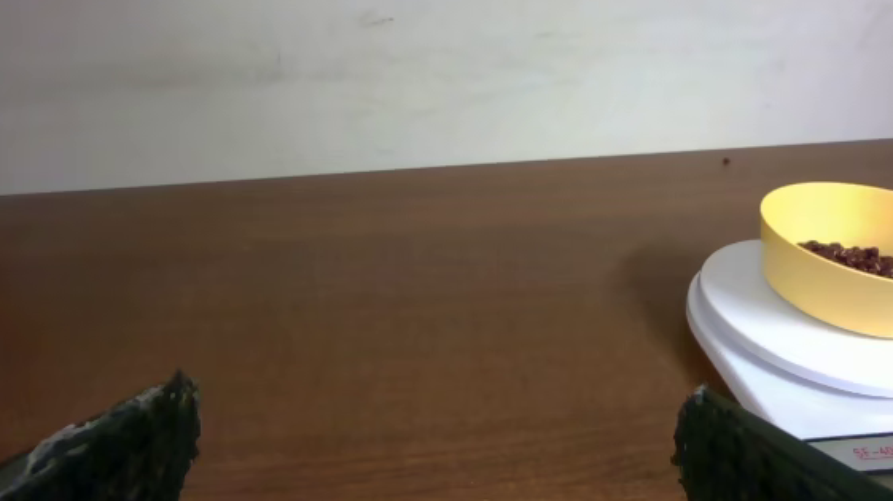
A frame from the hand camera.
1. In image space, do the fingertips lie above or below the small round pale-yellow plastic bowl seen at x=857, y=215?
below
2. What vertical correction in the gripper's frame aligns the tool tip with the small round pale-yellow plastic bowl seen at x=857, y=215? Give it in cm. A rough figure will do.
down: 7 centimeters
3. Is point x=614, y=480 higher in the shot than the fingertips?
no
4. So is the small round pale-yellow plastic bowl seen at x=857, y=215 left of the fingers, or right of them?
right
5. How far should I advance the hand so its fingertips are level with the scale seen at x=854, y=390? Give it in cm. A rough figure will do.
13 centimeters
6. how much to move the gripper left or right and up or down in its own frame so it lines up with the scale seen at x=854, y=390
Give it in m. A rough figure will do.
right: 0.21 meters; down: 0.12 meters
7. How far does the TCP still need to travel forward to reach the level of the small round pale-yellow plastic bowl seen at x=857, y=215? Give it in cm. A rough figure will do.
24 centimeters
